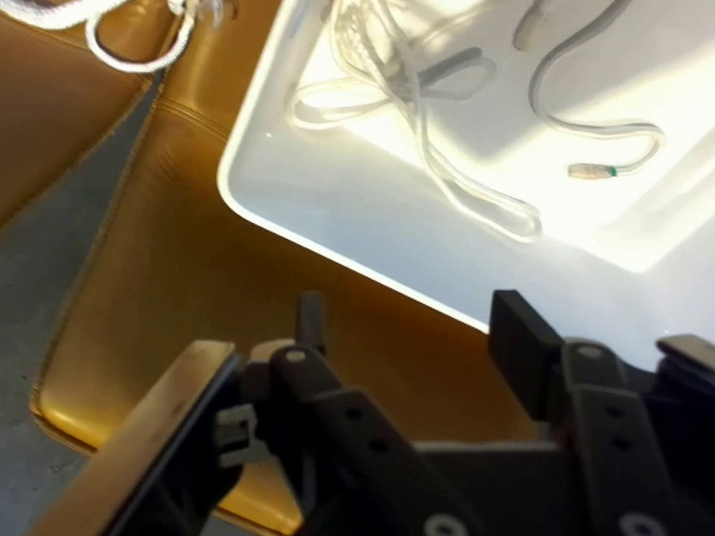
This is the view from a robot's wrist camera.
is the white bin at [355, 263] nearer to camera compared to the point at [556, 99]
yep
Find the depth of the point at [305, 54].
~38.6 centimeters
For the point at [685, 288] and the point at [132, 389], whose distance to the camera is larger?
the point at [685, 288]
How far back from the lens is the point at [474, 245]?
~44.7 centimeters
